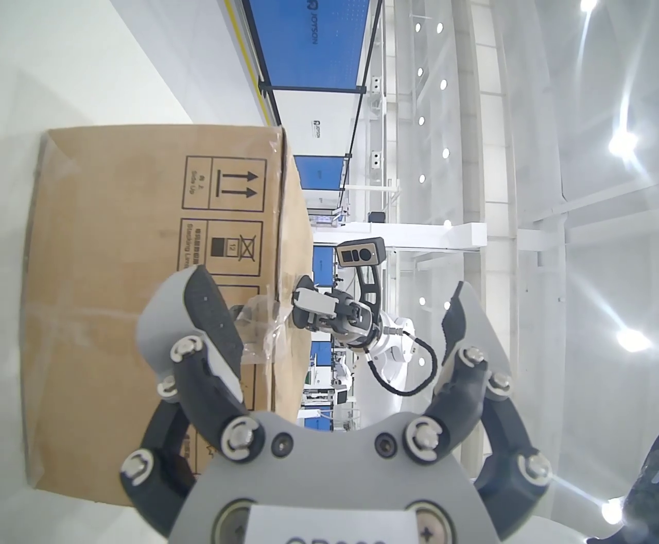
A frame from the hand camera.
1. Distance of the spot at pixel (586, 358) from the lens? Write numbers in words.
Three hundred forty-five centimetres
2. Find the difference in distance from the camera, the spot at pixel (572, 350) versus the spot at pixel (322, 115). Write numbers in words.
Seventy-three centimetres
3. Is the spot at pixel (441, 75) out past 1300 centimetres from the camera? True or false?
False
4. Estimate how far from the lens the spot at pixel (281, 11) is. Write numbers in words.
One hundred seventy-seven centimetres
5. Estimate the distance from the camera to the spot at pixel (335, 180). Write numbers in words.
Four hundred fifty-three centimetres
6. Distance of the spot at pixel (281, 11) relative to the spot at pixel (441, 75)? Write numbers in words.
Five hundred twenty-three centimetres
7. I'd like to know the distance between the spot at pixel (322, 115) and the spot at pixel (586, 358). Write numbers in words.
Five hundred twelve centimetres
